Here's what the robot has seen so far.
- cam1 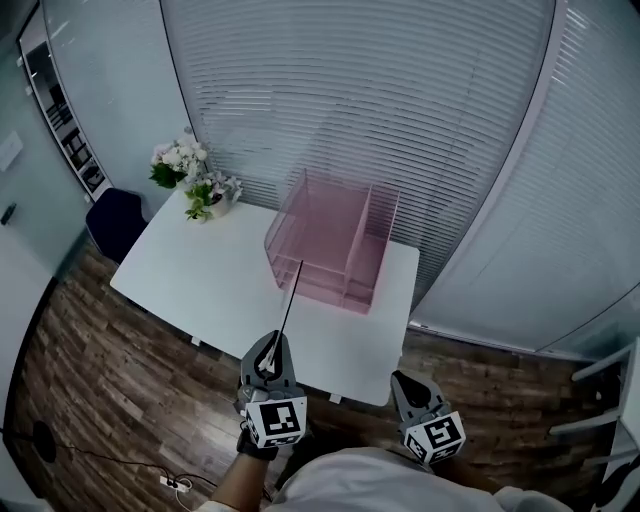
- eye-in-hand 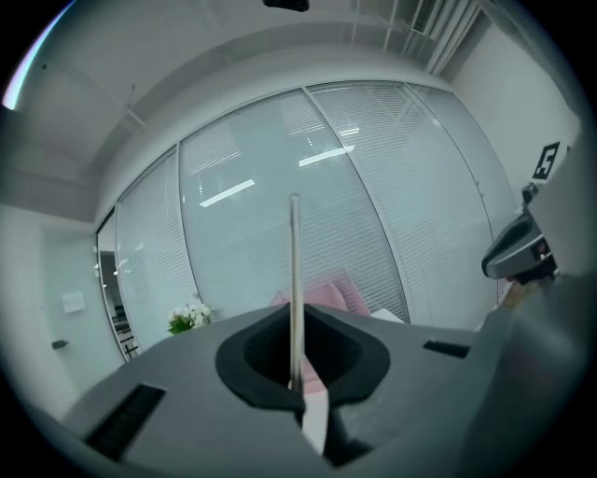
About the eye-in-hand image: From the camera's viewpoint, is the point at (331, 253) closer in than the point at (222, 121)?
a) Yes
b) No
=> a
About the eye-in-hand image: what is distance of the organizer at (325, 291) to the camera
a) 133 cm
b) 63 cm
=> b
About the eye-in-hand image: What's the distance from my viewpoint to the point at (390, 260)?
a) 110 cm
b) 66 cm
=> b
